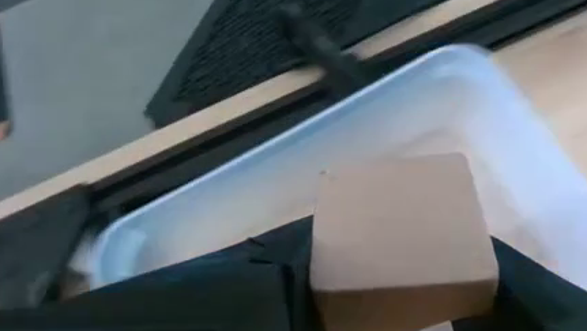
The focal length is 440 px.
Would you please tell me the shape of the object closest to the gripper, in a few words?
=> Roughly cube-shaped, like a box.
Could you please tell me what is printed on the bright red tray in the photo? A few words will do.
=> Sorry, the tray is pale bluish-white, not red.
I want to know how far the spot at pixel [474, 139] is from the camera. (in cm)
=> 22.9 centimeters.
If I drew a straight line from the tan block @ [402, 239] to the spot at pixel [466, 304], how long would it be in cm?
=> 1.5 centimeters.
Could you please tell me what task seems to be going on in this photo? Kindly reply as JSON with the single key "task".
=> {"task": "handling an object with a gripper over a shallow container"}
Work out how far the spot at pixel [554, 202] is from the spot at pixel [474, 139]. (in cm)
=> 5.2 centimeters.
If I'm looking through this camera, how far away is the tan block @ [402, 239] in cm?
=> 7.7 centimeters.
